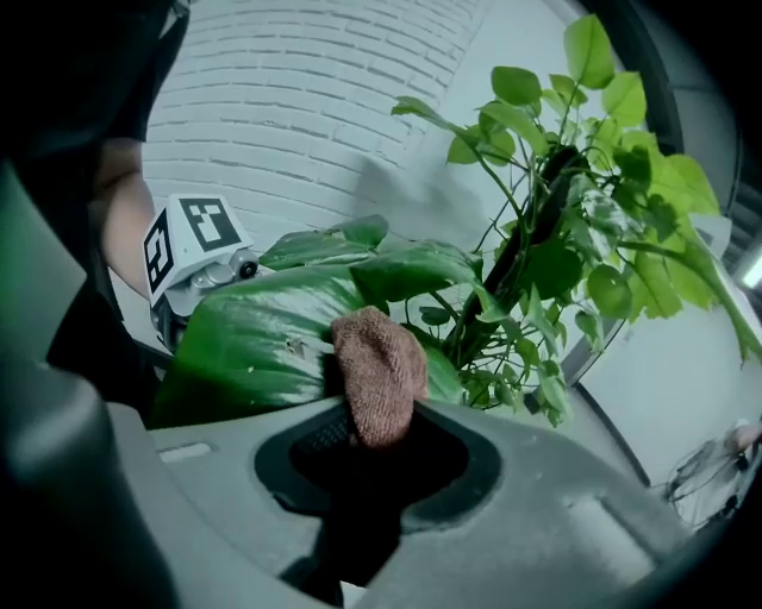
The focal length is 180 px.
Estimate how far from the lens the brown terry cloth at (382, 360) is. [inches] 3.7 in
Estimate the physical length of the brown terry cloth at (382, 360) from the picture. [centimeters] 7.6 cm
